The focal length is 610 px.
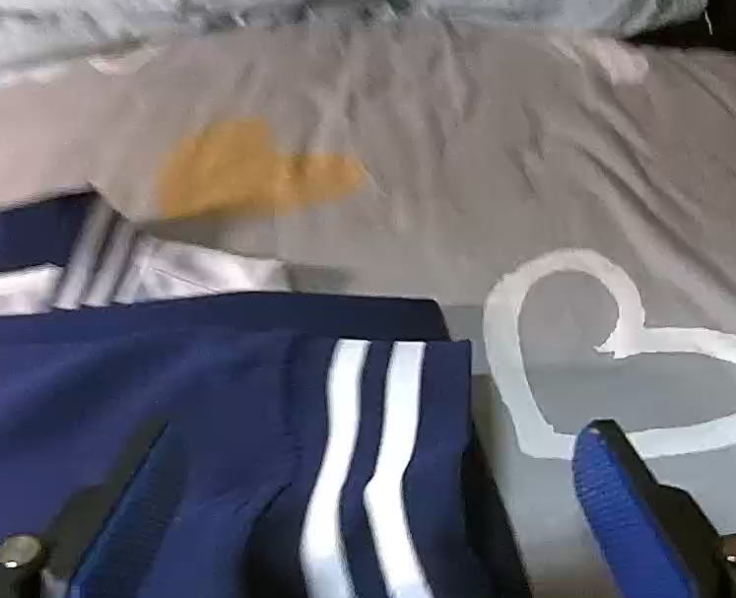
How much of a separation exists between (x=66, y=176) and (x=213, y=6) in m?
0.23

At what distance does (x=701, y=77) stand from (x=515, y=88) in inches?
6.67

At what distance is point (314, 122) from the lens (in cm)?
40.8

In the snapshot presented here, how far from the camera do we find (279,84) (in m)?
0.46

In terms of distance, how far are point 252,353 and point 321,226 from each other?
0.386 ft

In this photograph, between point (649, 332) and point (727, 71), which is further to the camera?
point (727, 71)

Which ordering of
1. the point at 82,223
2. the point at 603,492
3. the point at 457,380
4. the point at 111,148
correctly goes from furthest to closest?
the point at 111,148 > the point at 82,223 > the point at 457,380 > the point at 603,492

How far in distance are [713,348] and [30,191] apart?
43.7 centimetres

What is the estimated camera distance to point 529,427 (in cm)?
21.9

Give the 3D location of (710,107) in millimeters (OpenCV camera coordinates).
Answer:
(259, -142, 388)

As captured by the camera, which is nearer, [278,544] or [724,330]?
[278,544]

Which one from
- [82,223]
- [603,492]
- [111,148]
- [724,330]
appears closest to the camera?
[603,492]

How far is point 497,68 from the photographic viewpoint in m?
0.45

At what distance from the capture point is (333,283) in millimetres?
290

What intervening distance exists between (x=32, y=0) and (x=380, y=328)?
50.3cm

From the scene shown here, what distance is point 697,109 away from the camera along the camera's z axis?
387mm

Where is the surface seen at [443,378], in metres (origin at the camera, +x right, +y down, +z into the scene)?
(0.023, 0.024, 0.183)

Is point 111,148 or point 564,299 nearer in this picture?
point 564,299

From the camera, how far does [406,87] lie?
435 mm

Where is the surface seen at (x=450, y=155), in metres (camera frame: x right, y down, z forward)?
(0.051, -0.088, 0.363)

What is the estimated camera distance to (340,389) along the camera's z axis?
7.59 inches

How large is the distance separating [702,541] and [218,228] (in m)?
0.30

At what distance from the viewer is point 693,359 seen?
230mm
